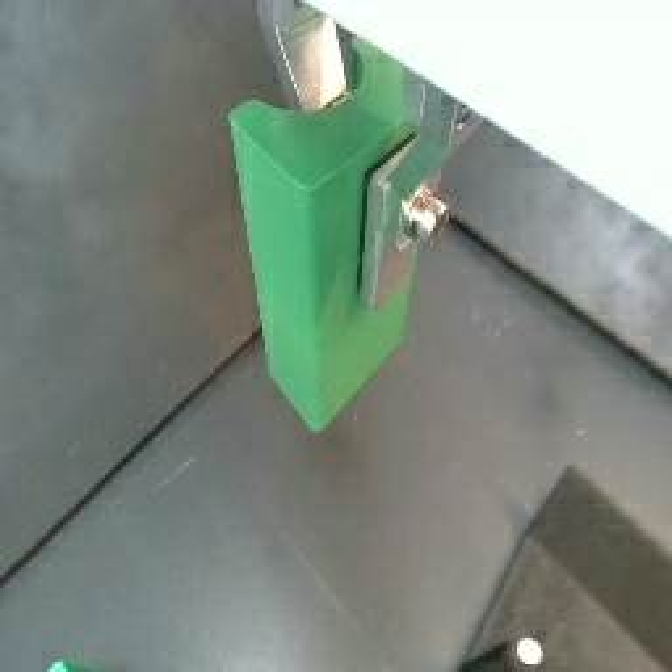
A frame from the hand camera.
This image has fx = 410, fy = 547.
Under 340mm from the camera, the surface at x=213, y=542?

Yep.

Under 600mm from the camera, the surface at x=77, y=61?

Yep.

Under 400mm from the camera, the surface at x=17, y=513?

Yep.

Under 200mm from the camera, the surface at x=345, y=140?

Yep.

Under 100mm from the camera, the surface at x=649, y=329?

Nope.

Under 200mm from the camera, the surface at x=408, y=460?

Nope.

How far into the scene is the surface at x=605, y=237, counting from the camera?

314mm.

